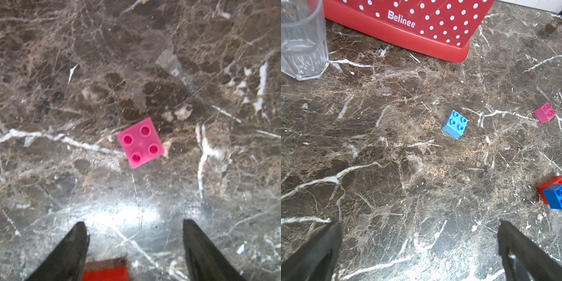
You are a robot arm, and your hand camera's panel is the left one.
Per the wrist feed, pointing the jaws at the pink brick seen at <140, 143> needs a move up.
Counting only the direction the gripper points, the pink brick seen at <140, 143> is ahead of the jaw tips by 5.7 centimetres.
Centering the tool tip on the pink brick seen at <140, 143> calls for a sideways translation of 0.4 centimetres to the right.
